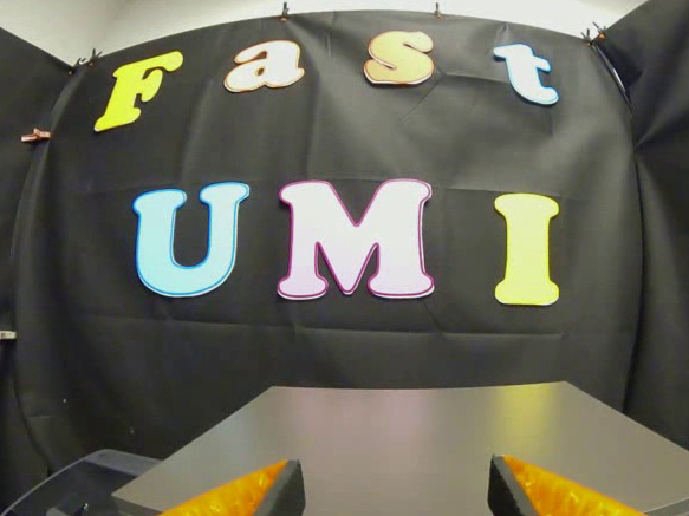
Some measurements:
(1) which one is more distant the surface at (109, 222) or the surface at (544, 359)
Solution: the surface at (109, 222)
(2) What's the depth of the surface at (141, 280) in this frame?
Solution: ~0.866 meters
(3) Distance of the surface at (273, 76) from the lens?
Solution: ~0.943 meters
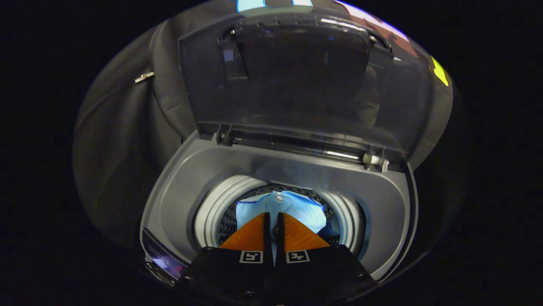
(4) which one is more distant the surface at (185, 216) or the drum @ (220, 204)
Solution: the drum @ (220, 204)
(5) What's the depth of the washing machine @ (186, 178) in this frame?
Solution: ~0.183 meters
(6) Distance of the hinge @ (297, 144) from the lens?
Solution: ~0.200 meters
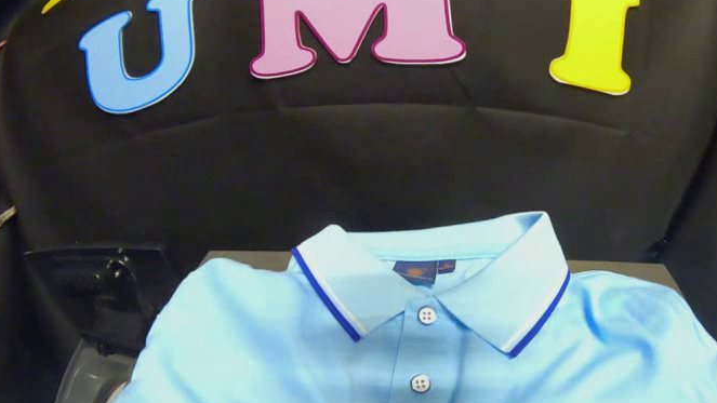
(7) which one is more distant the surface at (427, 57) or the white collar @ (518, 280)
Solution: the surface at (427, 57)
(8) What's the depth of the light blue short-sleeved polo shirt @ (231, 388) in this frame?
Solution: ~0.137 meters
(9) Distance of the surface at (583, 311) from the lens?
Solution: ~0.143 meters
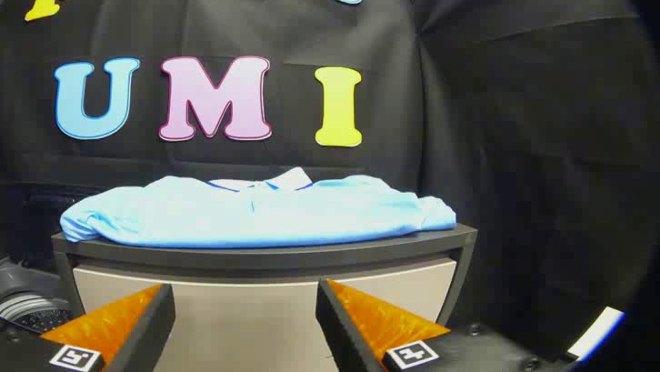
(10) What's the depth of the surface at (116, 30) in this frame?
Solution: ~0.661 meters
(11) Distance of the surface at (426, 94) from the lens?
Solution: ~0.939 meters
